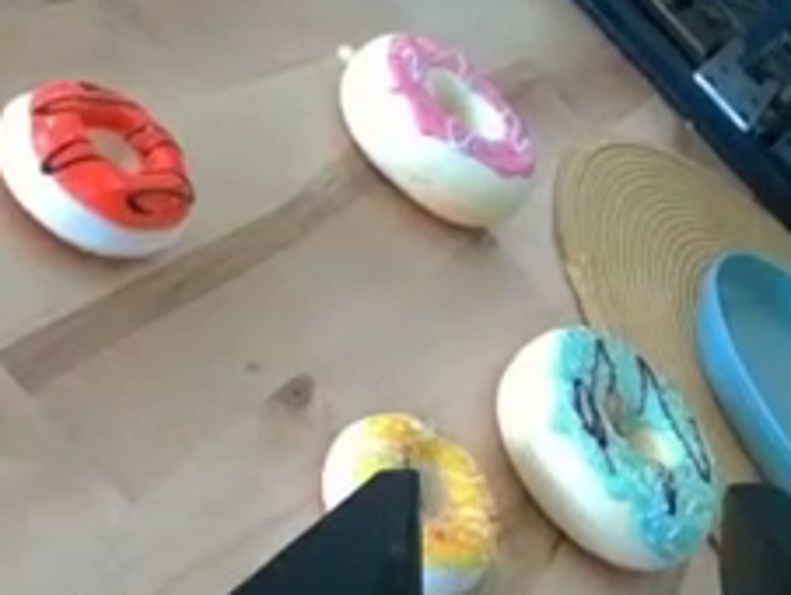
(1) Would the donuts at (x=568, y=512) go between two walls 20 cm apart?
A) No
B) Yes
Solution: B
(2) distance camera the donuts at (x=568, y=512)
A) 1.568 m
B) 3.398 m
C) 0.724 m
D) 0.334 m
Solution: D
